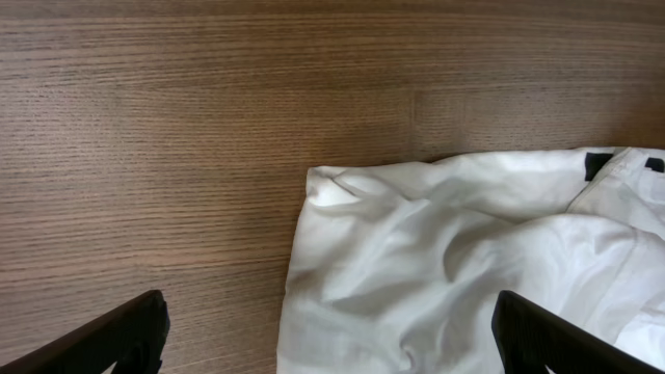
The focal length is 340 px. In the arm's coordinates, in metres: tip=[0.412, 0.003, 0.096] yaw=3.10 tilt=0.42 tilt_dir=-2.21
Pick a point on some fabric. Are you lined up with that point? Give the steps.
Fabric: pixel (426, 235)
Going straight down, the gripper lands at: (287, 224)
Error right in the image ≈ 0.090 m
Error up in the image ≈ -0.010 m
Image right, in the arm's axes = (cos(yaw), sin(yaw)) = (cos(3.10), sin(3.10)) = (-0.999, 0.042)
Image up, in the arm's axes = (-sin(yaw), cos(yaw)) = (-0.042, -0.999)
Move = error right × image right + error up × image up = 0.090 × (-0.999, 0.042) + (-0.010) × (-0.042, -0.999) = (-0.089, 0.014) m
Target = tip + move = (0.412, 0.003) + (-0.089, 0.014) = (0.323, 0.017) m
Length of the move = √((-0.089)² + 0.014²) = 0.090 m
Lined up (within 0.02 m)? 0.090 ≥ 0.02, so no
